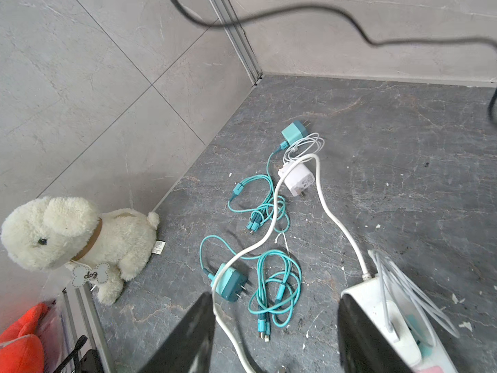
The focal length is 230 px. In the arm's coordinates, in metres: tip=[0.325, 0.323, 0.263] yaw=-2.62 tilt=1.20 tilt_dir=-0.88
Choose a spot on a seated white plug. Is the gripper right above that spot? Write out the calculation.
Seated white plug: pixel (393, 316)
Going straight down, the gripper lands at: (360, 354)
Offset right in the image ≈ 0.045 m
Offset up in the image ≈ 0.025 m
Image right, in the arm's axes = (cos(yaw), sin(yaw)) = (cos(-2.62), sin(-2.62)) = (-0.867, -0.498)
Image up, in the arm's axes = (-sin(yaw), cos(yaw)) = (0.498, -0.867)
Move = offset right × image right + offset up × image up = 0.045 × (-0.867, -0.498) + 0.025 × (0.498, -0.867) = (-0.027, -0.044) m
New position = tip + move = (0.325, 0.323) + (-0.027, -0.044) = (0.298, 0.279) m
Length of the move = √((-0.027)² + (-0.044)²) = 0.052 m
Lined up (within 0.02 m)? 0.052 ≥ 0.02, so no
